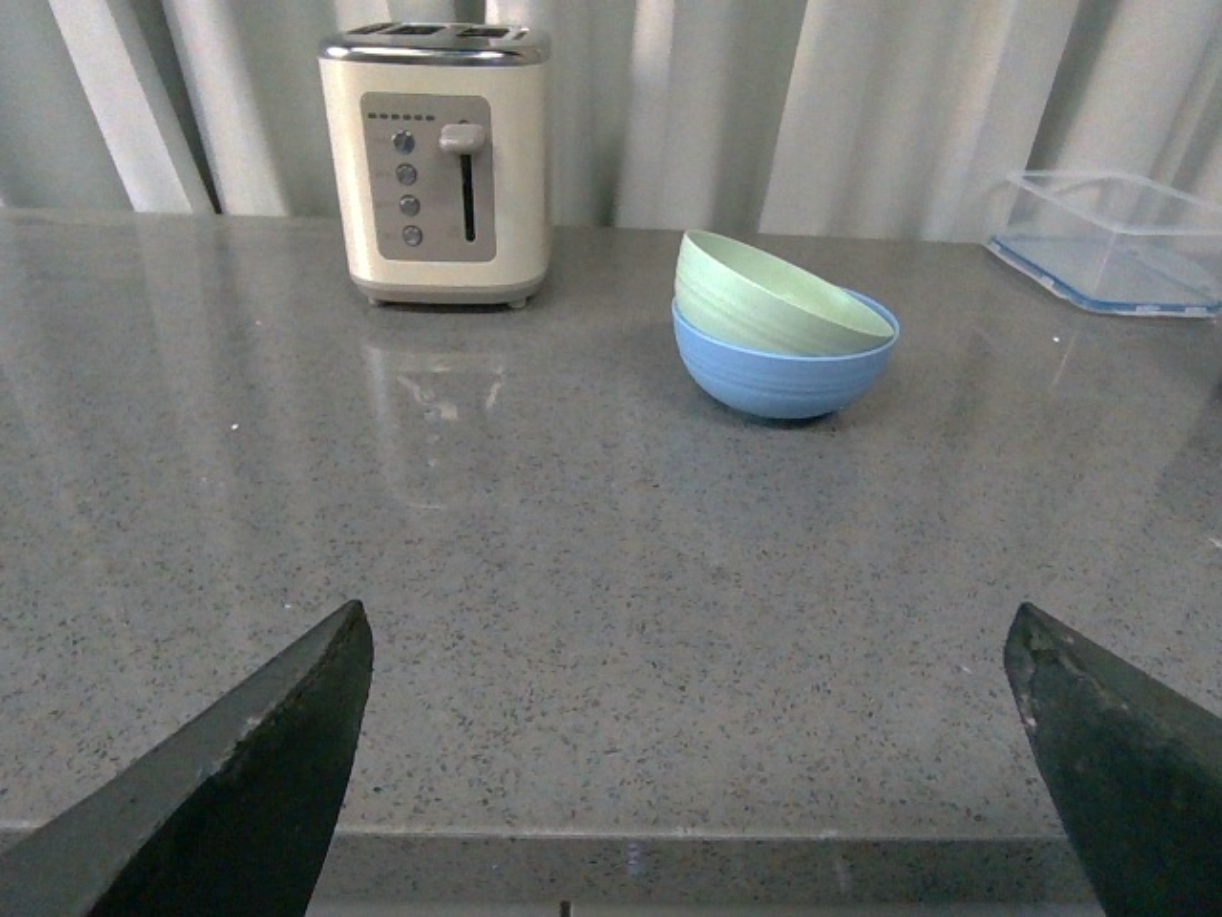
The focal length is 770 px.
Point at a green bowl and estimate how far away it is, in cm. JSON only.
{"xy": [753, 300], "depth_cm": 39.8}
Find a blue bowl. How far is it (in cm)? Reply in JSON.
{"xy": [778, 386], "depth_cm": 41.6}
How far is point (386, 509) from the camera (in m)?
0.369
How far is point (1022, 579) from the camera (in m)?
0.340
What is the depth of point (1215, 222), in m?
0.720
